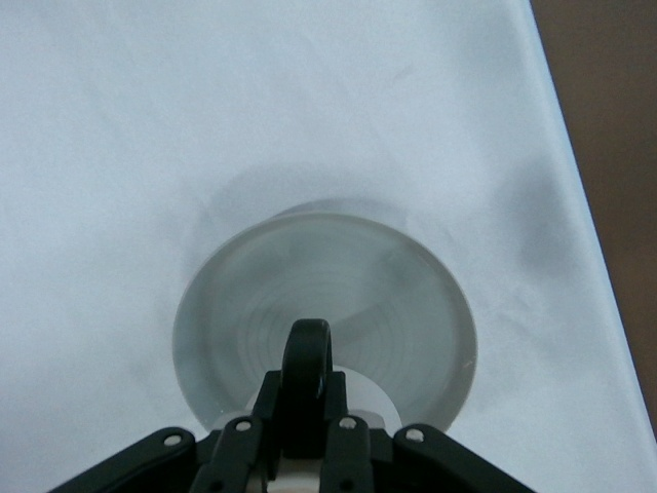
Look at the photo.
[request] Checking: how far is the spot at (430, 264) from my camera right now? In mm, please. Digits only.
[reply] 239
[request] What distance separates the spot at (103, 321) from the camera? In mm, please. Digits only.
[reply] 259
[request] Along the viewing direction, how far away is the spot at (549, 211)? In mm, please. Digits only.
[reply] 231
[request] Say the depth of the spot at (146, 151). In mm, please. Digits only.
[reply] 229
[request] What's the spatial distance between the spot at (549, 211) and the spot at (624, 226)? In mm, please. Digits only.
[reply] 47
